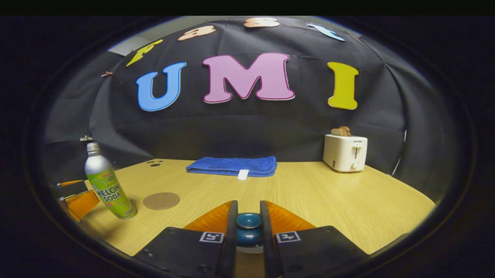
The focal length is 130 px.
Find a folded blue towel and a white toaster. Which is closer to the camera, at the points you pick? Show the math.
Folded blue towel: pixel (232, 165), depth ≈ 50.9 cm
White toaster: pixel (345, 152), depth ≈ 35.5 cm
Depths: 35.5 < 50.9
Closer to the camera: white toaster
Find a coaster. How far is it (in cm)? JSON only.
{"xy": [160, 200], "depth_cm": 24.7}
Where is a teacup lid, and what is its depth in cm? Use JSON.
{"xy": [248, 224], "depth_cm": 10.1}
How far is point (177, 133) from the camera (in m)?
0.559
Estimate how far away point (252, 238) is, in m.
0.090
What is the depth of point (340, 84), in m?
0.362
